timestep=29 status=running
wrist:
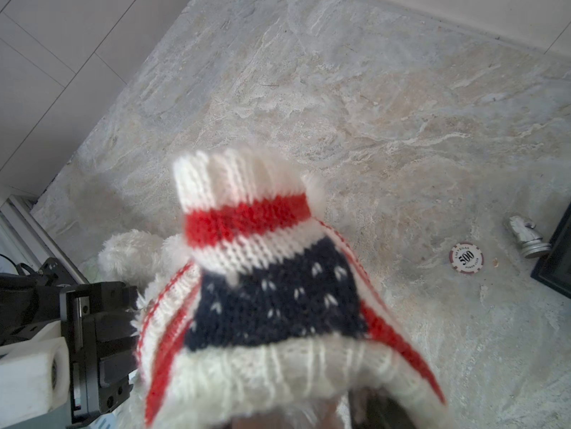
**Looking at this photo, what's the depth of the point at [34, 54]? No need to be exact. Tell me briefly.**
Looks like 49 cm.

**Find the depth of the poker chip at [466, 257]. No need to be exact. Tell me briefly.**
32 cm from the camera.

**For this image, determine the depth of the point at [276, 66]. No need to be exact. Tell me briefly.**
Estimated at 49 cm.

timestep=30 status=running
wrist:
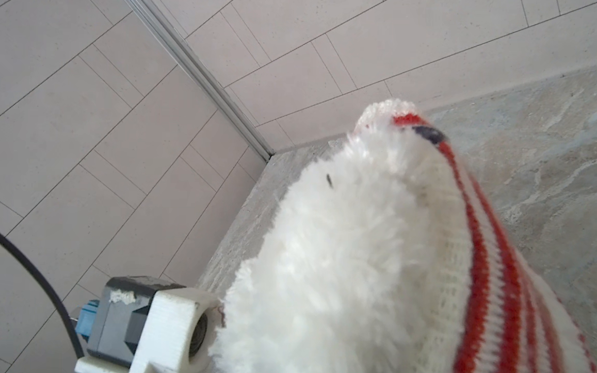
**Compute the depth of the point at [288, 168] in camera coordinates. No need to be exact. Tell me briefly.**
81 cm from the camera.

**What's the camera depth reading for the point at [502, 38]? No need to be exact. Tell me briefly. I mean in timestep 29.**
Close to 41 cm.

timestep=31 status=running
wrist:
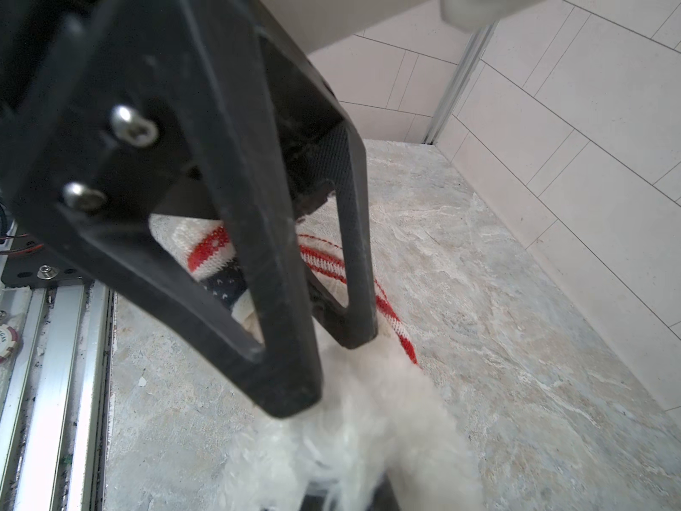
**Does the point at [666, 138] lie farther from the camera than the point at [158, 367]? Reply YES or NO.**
YES

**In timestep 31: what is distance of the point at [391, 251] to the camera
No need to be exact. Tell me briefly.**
Maybe 48 cm.

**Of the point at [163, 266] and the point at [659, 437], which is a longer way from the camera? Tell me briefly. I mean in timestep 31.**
The point at [659, 437] lies farther out.

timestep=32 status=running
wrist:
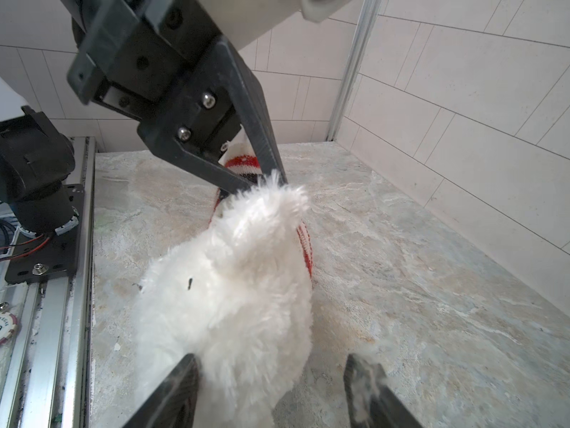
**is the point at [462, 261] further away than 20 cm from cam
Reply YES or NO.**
YES

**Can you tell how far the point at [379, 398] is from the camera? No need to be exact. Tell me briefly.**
The depth is 7 cm.

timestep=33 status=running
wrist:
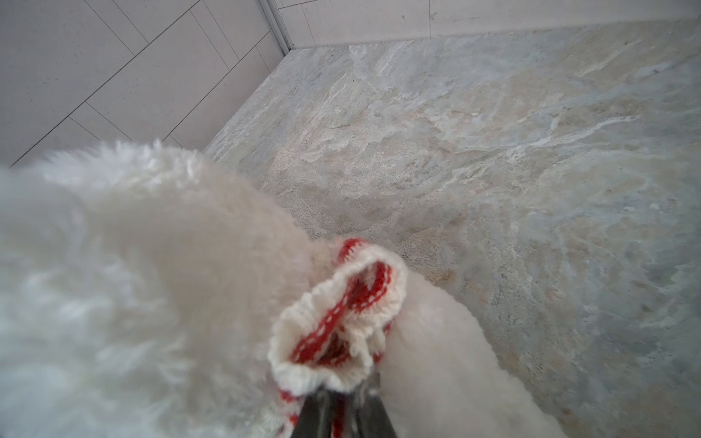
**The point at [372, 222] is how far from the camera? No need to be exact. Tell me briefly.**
Roughly 30 cm.

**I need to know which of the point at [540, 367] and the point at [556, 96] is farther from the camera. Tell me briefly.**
The point at [556, 96] is further away.

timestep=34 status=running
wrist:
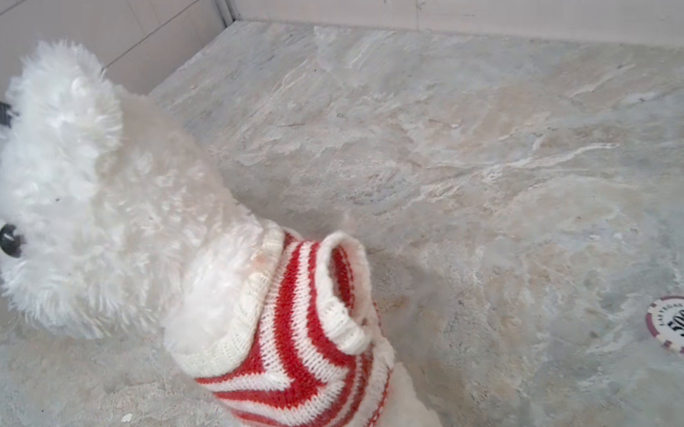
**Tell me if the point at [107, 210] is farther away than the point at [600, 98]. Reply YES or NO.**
NO

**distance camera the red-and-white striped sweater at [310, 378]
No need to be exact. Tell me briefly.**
It's roughly 16 cm from the lens.

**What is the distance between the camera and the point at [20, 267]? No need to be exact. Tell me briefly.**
That's 16 cm.

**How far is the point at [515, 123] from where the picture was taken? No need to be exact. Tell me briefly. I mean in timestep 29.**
Depth: 36 cm.

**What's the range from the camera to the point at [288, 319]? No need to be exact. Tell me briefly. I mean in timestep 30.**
8 cm or so.

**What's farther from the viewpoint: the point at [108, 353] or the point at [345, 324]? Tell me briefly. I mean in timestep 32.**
The point at [345, 324] is farther.

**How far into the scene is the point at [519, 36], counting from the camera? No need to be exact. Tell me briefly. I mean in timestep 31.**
The depth is 63 cm.

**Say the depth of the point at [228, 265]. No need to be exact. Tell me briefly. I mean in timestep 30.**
The point at [228, 265] sits about 69 cm away.

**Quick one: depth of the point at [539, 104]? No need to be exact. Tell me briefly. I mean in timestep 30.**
Roughly 47 cm.

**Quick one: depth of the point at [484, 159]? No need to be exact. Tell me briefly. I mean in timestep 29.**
That's 35 cm.

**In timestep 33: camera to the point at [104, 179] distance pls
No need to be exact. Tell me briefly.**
It's roughly 6 cm from the lens.

